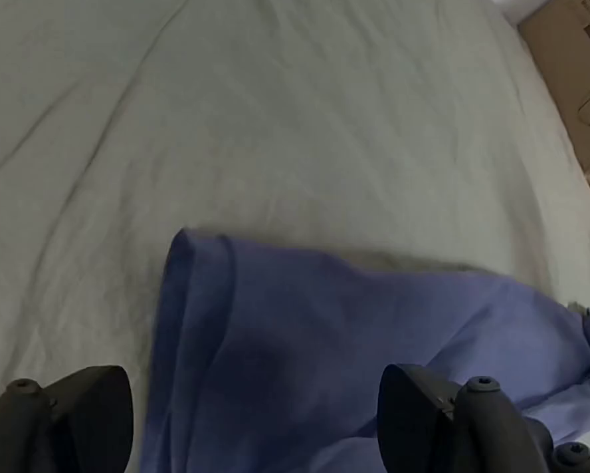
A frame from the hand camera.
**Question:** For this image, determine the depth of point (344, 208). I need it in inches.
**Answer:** About 8.6 inches.

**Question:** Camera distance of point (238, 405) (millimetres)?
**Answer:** About 142 millimetres.

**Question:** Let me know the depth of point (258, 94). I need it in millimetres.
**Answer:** About 211 millimetres.

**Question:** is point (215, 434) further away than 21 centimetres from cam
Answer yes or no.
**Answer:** No.

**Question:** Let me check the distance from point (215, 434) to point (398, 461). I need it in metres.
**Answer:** About 0.070 metres.

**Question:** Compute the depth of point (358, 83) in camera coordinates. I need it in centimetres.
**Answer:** About 27.5 centimetres.

